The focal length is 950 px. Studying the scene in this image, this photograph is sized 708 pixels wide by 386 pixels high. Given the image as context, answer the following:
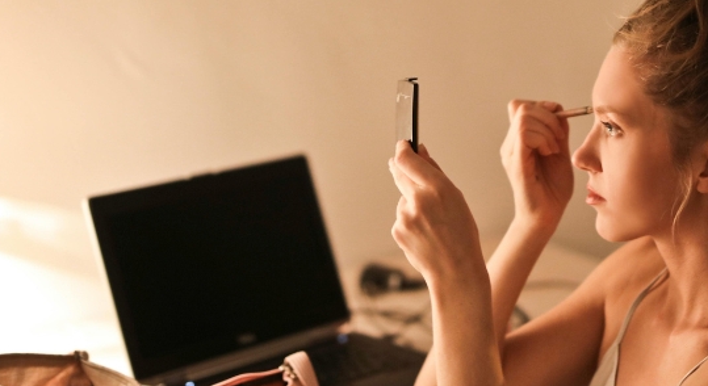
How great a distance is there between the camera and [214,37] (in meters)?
1.57

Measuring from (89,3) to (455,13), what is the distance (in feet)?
2.10

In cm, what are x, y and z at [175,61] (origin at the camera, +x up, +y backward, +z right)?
(21, -155, -28)

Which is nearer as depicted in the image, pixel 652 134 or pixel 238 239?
pixel 652 134

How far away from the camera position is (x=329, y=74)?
1670 millimetres

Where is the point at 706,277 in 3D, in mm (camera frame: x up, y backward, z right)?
(-89, -986, 372)

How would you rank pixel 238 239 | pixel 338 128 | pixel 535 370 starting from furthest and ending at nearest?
1. pixel 338 128
2. pixel 238 239
3. pixel 535 370

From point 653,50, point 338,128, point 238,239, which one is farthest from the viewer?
point 338,128

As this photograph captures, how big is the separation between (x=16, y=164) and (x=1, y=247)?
0.13m

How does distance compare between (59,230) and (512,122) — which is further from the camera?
(59,230)

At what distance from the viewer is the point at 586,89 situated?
189 centimetres

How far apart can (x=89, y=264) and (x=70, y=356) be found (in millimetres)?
571

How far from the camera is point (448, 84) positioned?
176 cm

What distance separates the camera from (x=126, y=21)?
1.50 meters

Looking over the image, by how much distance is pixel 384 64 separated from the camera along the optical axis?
1699 mm

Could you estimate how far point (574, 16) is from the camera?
183 cm

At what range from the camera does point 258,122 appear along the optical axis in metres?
1.64

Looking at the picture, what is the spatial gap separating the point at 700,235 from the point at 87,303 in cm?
100

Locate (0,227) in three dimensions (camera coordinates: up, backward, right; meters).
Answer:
(-0.05, -1.47, -0.53)

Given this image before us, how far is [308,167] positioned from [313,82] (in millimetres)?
231

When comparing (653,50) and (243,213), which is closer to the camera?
(653,50)

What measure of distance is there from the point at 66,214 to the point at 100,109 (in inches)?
6.8

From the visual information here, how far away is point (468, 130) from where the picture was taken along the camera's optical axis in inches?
70.6
